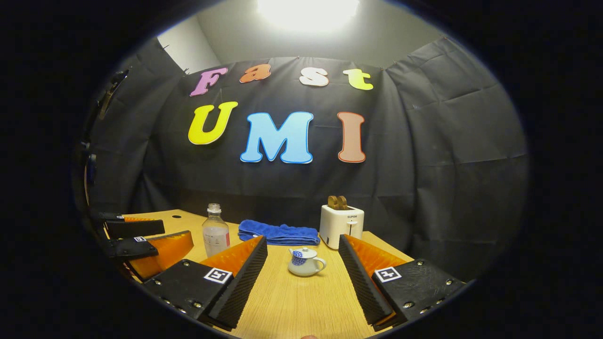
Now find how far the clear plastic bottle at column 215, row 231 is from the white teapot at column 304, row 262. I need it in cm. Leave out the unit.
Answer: 20.4
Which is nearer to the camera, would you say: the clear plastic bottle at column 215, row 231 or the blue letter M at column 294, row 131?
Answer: clear plastic bottle
